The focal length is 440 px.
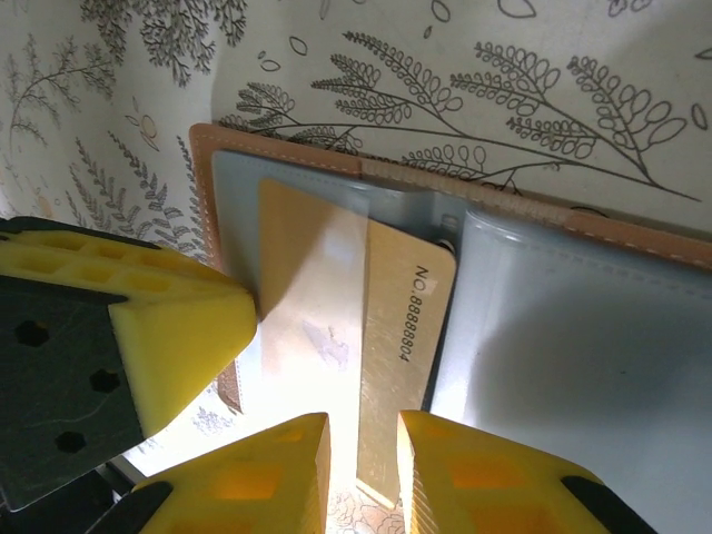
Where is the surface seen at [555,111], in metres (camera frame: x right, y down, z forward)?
(0.033, -0.026, 0.072)

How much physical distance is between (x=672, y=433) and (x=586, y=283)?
1.22 inches

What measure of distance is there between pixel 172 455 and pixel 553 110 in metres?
0.268

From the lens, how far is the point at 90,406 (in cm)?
9.7

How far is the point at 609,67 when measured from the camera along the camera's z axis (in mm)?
65

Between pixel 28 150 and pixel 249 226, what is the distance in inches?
6.54

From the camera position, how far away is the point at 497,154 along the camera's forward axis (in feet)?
0.262

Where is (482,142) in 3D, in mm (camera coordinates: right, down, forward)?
(23, -23, 81)

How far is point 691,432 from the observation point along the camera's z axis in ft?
0.238

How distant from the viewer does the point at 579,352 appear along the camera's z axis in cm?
7.8

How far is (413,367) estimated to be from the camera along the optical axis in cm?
10.2

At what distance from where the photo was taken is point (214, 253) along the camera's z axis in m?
0.146

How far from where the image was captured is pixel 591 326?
0.245 ft

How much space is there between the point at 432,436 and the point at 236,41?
101 mm

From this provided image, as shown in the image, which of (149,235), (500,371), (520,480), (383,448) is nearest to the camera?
(520,480)

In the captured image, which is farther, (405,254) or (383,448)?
(383,448)

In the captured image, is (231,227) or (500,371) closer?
(500,371)

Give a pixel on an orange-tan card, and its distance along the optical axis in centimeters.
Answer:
[406,323], 9.8 centimeters
